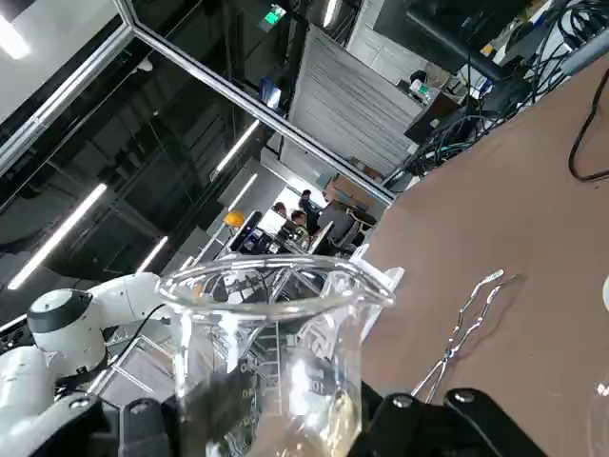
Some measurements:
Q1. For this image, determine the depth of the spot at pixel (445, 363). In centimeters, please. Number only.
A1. 40.8

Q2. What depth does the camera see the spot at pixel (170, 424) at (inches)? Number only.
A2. 4.4

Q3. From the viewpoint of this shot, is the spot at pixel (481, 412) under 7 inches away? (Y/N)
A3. Y

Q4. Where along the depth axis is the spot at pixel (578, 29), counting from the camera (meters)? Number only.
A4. 0.585

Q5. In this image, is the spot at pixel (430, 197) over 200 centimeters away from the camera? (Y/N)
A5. N

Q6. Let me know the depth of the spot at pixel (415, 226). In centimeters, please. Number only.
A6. 88.0

